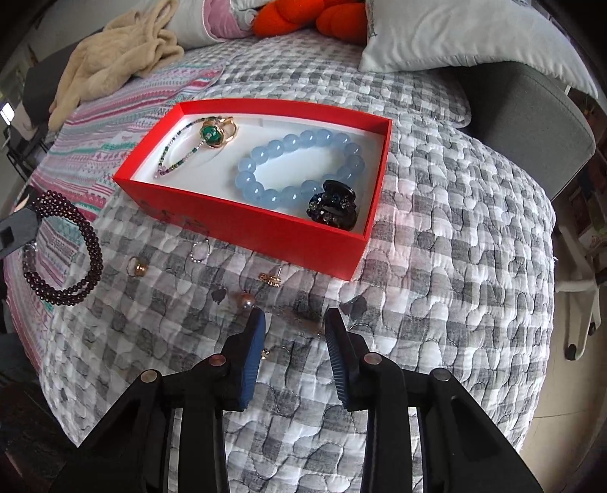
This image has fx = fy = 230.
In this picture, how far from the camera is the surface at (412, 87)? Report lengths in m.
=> 0.252 meters
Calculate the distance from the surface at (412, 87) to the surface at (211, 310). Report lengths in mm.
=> 390 millimeters
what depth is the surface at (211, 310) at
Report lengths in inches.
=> 5.6 inches
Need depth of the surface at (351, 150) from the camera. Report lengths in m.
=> 0.128 meters
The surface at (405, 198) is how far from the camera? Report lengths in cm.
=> 16.3 centimeters
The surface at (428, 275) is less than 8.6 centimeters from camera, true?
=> no
